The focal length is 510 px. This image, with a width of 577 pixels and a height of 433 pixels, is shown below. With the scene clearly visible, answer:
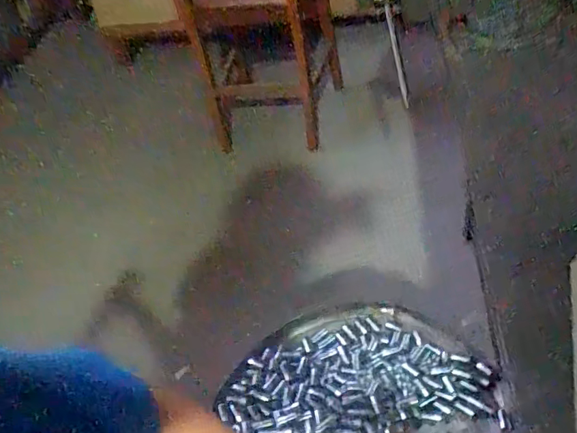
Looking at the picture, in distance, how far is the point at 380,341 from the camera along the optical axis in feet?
2.312

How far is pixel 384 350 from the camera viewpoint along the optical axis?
69.3 cm

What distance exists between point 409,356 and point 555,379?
0.191m

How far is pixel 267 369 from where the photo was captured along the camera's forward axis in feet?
2.303

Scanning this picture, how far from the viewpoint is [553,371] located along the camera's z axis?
1.899 feet

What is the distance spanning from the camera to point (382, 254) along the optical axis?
138.1cm

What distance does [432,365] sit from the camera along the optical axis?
25.69 inches

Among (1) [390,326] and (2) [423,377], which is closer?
(2) [423,377]

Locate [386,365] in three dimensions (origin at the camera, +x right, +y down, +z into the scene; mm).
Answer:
(138, 206, 670)

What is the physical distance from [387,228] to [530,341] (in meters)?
0.770

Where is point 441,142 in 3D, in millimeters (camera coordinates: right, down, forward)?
(390, -180, 1263)

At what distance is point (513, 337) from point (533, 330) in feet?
0.088

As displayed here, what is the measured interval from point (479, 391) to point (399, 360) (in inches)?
4.51

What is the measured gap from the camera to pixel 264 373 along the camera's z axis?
69.8 cm

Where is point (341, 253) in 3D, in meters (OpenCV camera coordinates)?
(0.158, 0.107, 1.421)

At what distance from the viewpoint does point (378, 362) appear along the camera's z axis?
2.226 feet

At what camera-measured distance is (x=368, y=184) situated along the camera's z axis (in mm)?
1395

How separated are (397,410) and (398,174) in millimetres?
835

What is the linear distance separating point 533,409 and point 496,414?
4.5 centimetres
